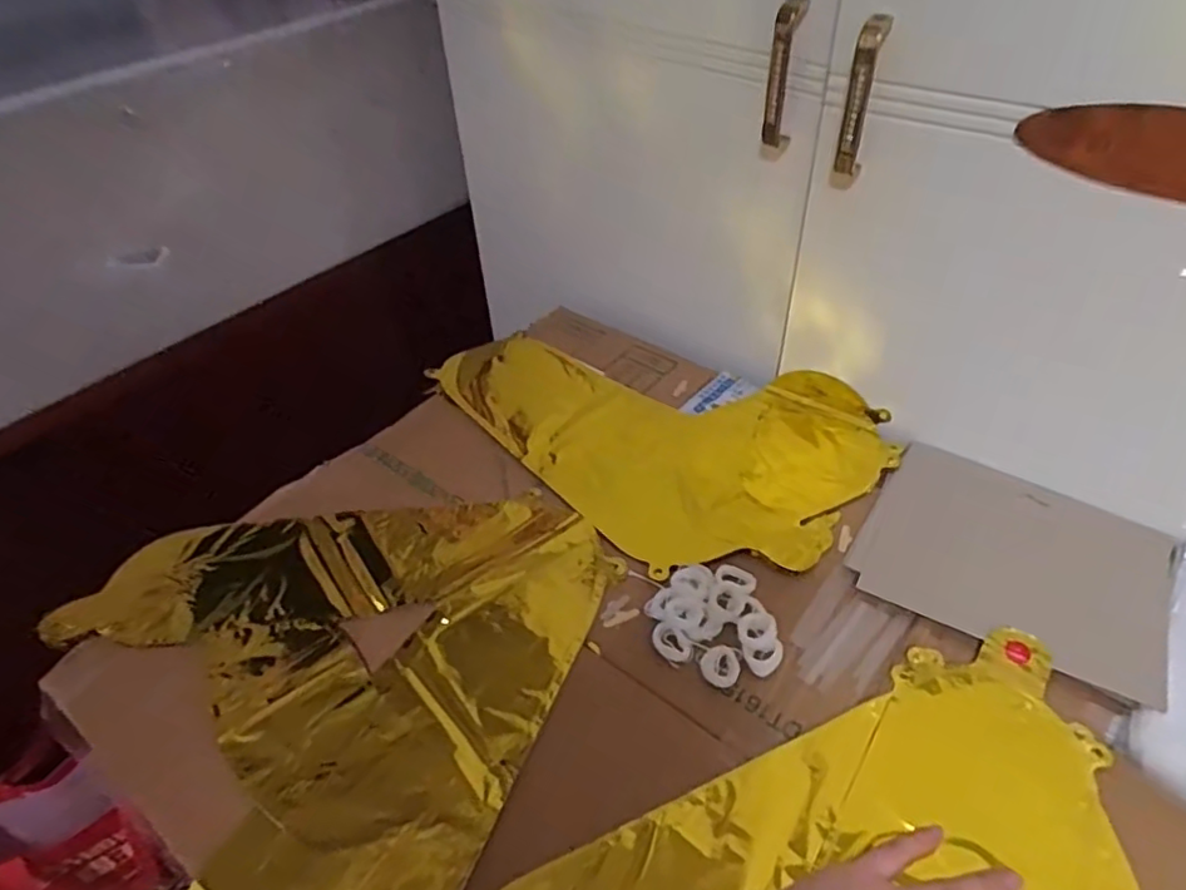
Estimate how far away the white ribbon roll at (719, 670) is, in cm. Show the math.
Opposite edges: (719, 644), (719, 689)
Physical span ≈ 3.0 cm
Apparent span = 689 - 644 = 45 px
Focal length ≈ 720 px
Distance from the camera = focal length * physical span / apparent span = 720 * 3.0 / 45 = 48.0 cm
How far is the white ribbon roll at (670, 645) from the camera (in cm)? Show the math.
Opposite edges: (653, 627), (691, 659)
Physical span ≈ 3.4 cm
Apparent span = sqrt((691 - 653)^2 + (659 - 627)^2) = 50 px
Distance from the camera = focal length * physical span / apparent span = 720 * 3.4 / 50 = 49.0 cm
